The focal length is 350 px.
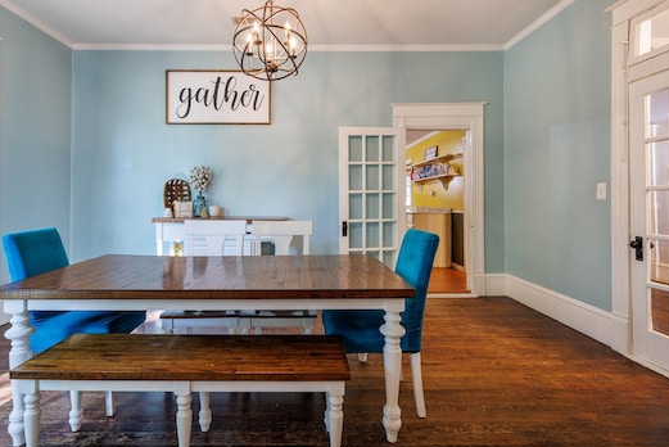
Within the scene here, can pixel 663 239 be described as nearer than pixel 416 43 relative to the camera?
Yes

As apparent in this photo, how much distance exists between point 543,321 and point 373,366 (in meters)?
1.88

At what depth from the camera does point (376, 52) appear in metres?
3.87

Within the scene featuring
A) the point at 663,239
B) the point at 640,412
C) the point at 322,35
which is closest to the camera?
the point at 640,412

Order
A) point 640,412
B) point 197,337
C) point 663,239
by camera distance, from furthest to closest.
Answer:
1. point 663,239
2. point 640,412
3. point 197,337

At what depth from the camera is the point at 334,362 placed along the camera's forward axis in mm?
1410

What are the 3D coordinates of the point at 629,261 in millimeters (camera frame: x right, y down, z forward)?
(2074, 263, 2644)

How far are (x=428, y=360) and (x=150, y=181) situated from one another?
3305 millimetres

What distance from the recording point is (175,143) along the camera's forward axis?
147 inches

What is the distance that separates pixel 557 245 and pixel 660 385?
52.7 inches

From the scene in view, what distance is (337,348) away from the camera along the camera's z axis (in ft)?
5.07

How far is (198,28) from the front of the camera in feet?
10.9

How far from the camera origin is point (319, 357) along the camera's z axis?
1.45 m

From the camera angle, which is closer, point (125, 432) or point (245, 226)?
point (125, 432)

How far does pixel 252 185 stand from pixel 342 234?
1.15 metres

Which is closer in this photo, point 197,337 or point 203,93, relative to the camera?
point 197,337

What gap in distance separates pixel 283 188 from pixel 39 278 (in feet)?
8.30

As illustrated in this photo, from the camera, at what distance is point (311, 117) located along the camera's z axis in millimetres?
3854

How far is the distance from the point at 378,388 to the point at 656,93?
8.59 ft

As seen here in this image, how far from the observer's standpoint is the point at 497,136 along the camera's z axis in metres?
4.06

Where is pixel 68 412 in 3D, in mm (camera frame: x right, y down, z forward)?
(-1401, 994, 1734)

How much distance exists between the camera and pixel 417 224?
626cm

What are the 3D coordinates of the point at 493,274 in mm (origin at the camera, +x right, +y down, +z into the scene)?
(1784, 570, 4114)
